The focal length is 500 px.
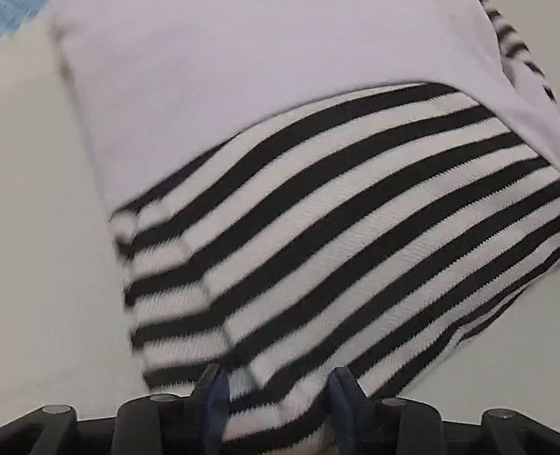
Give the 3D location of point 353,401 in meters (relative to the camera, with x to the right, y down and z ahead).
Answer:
(0.017, 0.040, 0.110)

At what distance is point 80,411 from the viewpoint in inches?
6.58

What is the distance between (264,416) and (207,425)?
53 millimetres

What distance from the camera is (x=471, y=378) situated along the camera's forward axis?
21.3 cm

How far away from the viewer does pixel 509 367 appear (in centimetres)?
22.1

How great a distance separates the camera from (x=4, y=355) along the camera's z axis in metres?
0.17

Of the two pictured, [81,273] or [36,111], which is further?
[36,111]

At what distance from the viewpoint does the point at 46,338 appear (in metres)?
0.18

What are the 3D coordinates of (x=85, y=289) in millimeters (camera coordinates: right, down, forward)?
(-79, 24, 188)

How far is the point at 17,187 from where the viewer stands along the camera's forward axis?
0.20 m

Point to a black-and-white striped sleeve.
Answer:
[348, 228]

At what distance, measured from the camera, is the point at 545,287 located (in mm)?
250

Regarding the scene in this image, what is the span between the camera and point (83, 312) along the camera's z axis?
0.18 meters

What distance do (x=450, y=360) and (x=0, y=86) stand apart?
27.2 cm

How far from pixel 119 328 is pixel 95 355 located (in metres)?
0.01

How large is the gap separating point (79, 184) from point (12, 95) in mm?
71

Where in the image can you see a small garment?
[270, 36]
